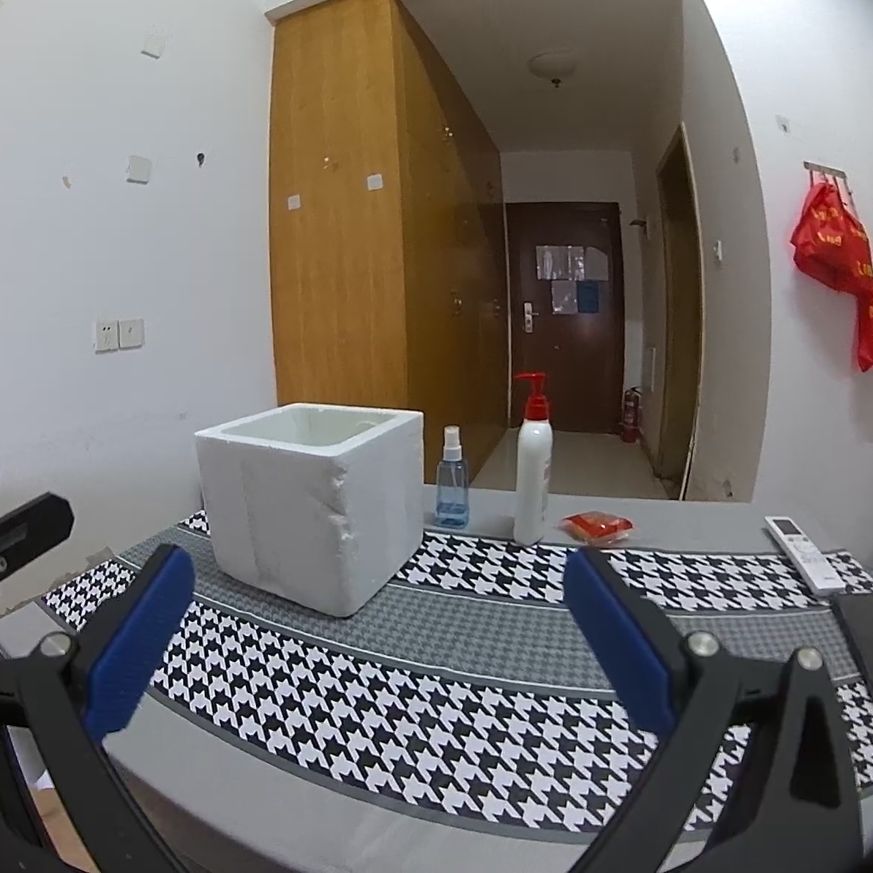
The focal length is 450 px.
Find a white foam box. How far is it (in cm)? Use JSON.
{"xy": [309, 491], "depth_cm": 36.1}
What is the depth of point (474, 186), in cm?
251.7
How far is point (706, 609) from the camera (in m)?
0.317
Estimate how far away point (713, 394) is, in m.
1.545
